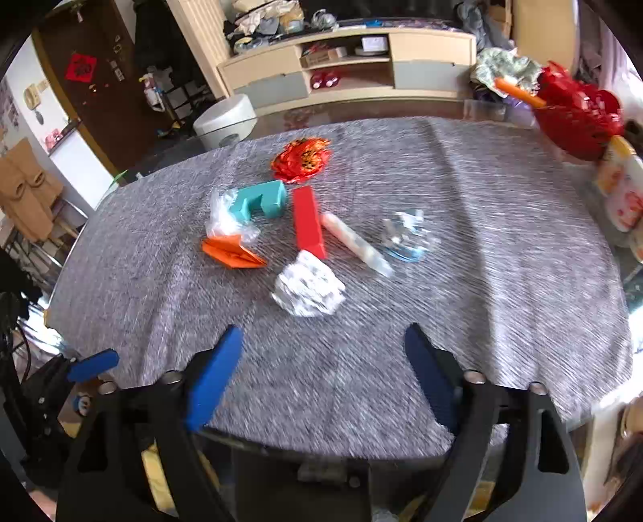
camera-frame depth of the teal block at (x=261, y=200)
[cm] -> 24.2 centimeters
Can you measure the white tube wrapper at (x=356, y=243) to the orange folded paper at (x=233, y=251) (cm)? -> 10.9 centimeters
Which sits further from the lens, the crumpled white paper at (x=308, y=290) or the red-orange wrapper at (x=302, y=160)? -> The red-orange wrapper
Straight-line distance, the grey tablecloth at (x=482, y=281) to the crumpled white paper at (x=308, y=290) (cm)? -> 13.5 centimeters
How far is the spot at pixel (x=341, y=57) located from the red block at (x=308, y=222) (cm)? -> 147.3 centimeters
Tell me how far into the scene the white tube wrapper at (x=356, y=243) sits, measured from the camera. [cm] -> 20.1 centimeters
